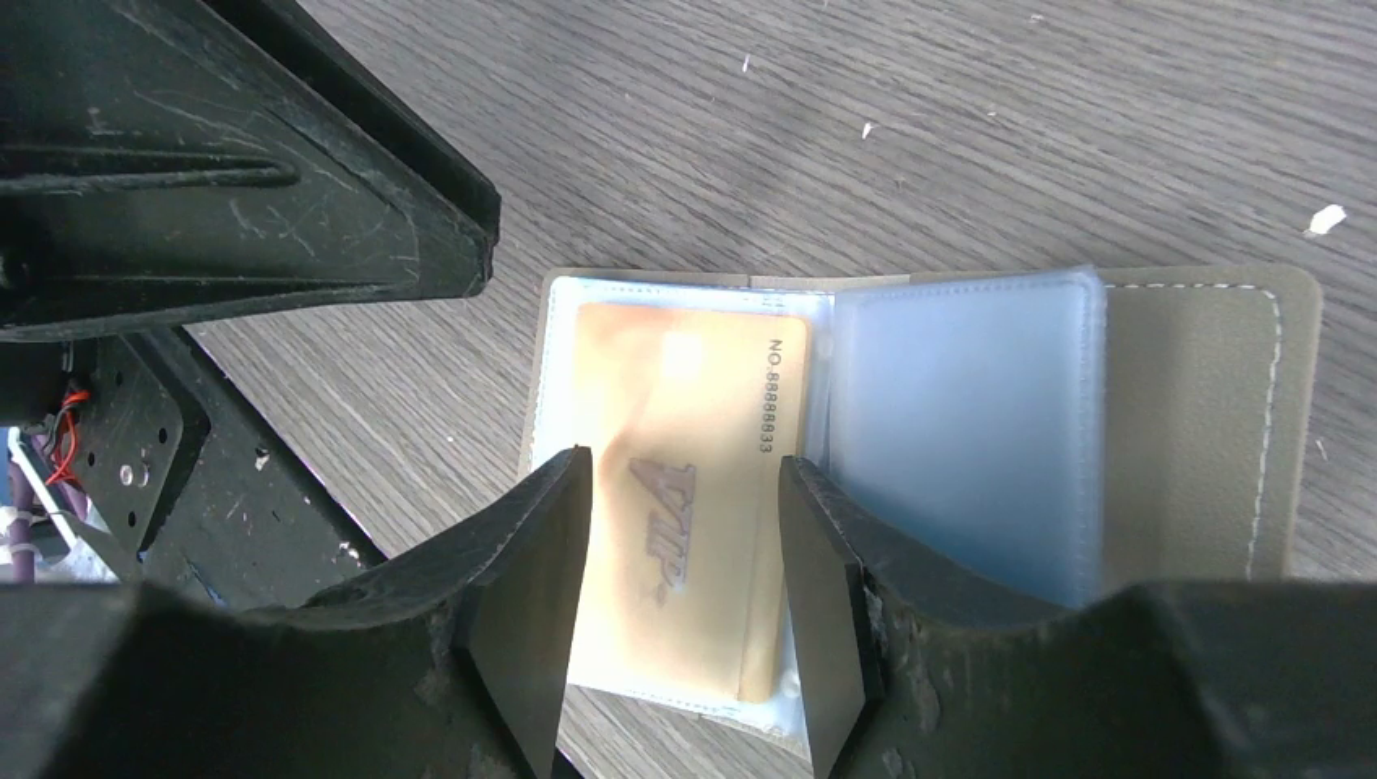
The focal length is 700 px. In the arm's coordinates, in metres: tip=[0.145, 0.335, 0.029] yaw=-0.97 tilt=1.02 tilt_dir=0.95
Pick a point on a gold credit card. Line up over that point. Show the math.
Gold credit card: pixel (686, 374)
Spot straight below the gripper: (689, 470)
Error right in the picture ≈ 0.000 m
Error up in the picture ≈ 0.021 m
Picture right, in the arm's axes = (cos(yaw), sin(yaw)) = (cos(-0.97), sin(-0.97)) = (0.565, -0.825)
Picture up, in the arm's axes = (-sin(yaw), cos(yaw)) = (0.825, 0.565)
Move = error right × picture right + error up × picture up = 0.000 × (0.565, -0.825) + 0.021 × (0.825, 0.565) = (0.017, 0.012) m
Goal = tip + move = (0.145, 0.335) + (0.017, 0.012) = (0.162, 0.347) m
Length of the move = √(0.017² + 0.012²) = 0.021 m
Lined up already (within 0.02 m)? 0.021 ≥ 0.02, so no
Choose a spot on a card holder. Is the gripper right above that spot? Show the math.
Card holder: pixel (968, 357)
Spot straight below the gripper: (689, 470)
Error right in the picture ≈ 0.059 m
Error up in the picture ≈ 0.021 m
Picture right, in the arm's axes = (cos(yaw), sin(yaw)) = (cos(-0.97), sin(-0.97)) = (0.565, -0.825)
Picture up, in the arm's axes = (-sin(yaw), cos(yaw)) = (0.825, 0.565)
Move = error right × picture right + error up × picture up = 0.059 × (0.565, -0.825) + 0.021 × (0.825, 0.565) = (0.051, -0.037) m
Goal = tip + move = (0.145, 0.335) + (0.051, -0.037) = (0.196, 0.298) m
Length of the move = √(0.051² + (-0.037)²) = 0.063 m
Lined up (within 0.02 m)? 0.063 ≥ 0.02, so no
